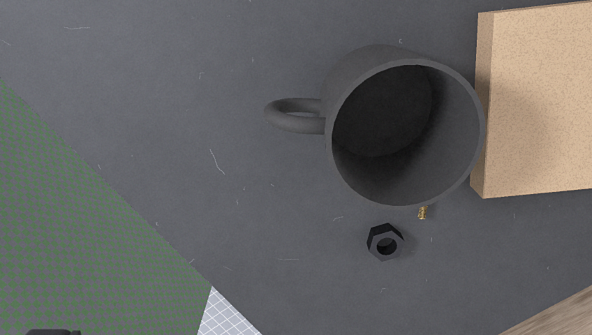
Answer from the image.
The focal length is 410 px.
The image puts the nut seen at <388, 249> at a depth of 34.0 cm.
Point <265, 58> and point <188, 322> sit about 65.6 cm from each other.
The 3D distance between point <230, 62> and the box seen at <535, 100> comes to 20.9 cm.
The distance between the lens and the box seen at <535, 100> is 27.4 cm.
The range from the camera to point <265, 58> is 29.0 cm.
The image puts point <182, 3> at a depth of 27.7 cm.
